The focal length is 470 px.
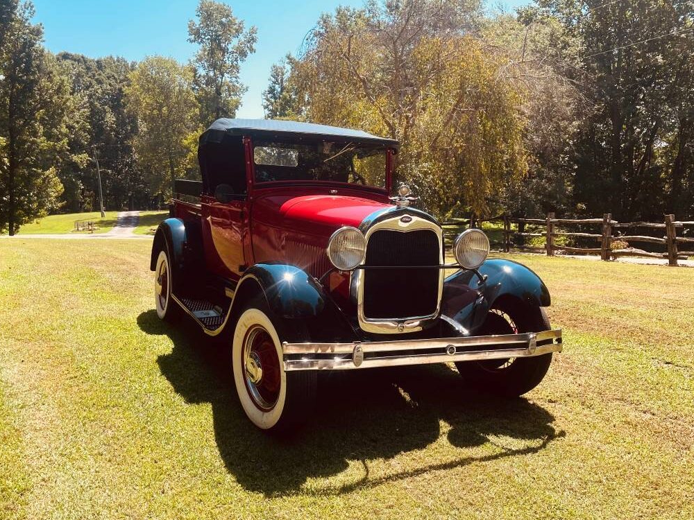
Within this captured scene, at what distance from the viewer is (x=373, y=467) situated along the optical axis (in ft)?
9.50

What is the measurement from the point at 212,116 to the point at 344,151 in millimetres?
41292

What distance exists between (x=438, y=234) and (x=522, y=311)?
0.97 meters

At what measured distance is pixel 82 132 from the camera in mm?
48760

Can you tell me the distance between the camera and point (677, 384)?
4178 mm

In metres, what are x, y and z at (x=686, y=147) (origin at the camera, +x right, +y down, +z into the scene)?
(18.33, -6.12, 26.49)

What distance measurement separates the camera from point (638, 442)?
10.7 ft

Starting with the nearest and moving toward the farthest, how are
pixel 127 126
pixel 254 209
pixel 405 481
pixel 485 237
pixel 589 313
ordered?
pixel 405 481 → pixel 485 237 → pixel 254 209 → pixel 589 313 → pixel 127 126

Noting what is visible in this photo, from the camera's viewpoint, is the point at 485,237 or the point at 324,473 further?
the point at 485,237

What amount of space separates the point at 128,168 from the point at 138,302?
59.2m

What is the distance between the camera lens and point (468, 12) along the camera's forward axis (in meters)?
17.9

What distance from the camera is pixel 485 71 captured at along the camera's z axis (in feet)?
48.0

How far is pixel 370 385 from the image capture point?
4114 mm

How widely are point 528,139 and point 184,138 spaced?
27787mm

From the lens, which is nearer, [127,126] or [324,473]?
[324,473]

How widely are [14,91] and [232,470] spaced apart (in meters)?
31.9

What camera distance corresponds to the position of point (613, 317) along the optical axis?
622 centimetres

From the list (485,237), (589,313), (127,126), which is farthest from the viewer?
(127,126)

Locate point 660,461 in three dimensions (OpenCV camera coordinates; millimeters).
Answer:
(1959, 1264, 3055)

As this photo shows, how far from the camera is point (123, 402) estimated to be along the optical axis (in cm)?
352

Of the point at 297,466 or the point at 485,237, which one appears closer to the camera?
the point at 297,466

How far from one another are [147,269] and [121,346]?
4.93m

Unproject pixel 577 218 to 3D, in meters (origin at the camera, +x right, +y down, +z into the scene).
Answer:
(13.10, -2.40, 27.59)
